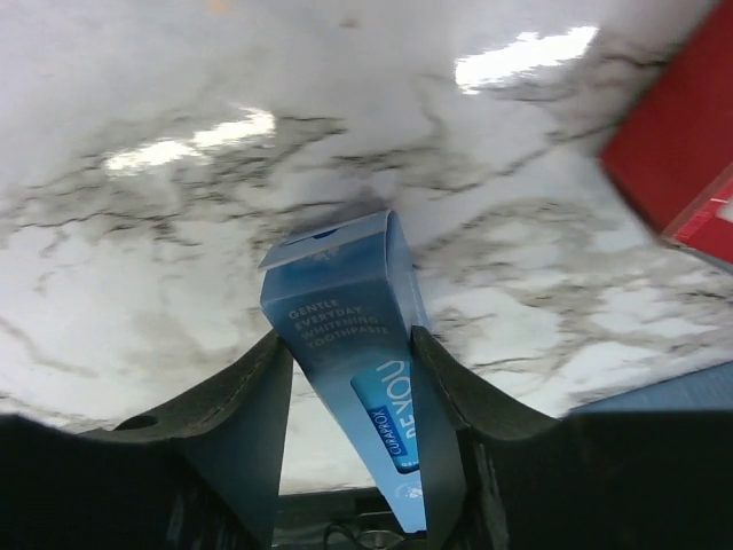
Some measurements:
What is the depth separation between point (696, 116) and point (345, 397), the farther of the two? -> 5.1 cm
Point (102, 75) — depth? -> 11.3 cm
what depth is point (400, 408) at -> 14.9 cm
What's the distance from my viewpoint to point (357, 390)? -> 14.2 cm
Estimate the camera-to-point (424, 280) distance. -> 15.6 cm
